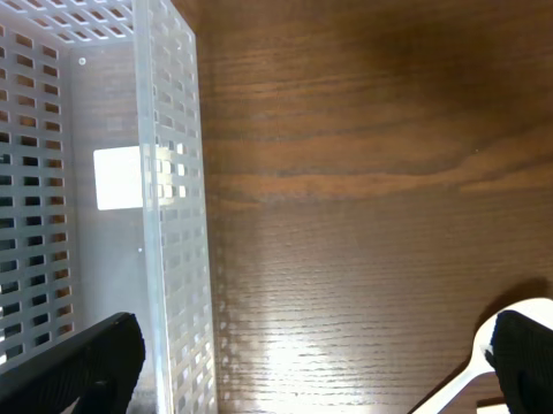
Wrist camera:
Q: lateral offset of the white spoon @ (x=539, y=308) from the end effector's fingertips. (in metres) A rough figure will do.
Right 0.15 m
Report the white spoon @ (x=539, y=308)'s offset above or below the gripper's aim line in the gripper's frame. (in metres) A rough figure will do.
Down 0.09 m
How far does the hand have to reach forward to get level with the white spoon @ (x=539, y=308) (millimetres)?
Approx. 118 mm
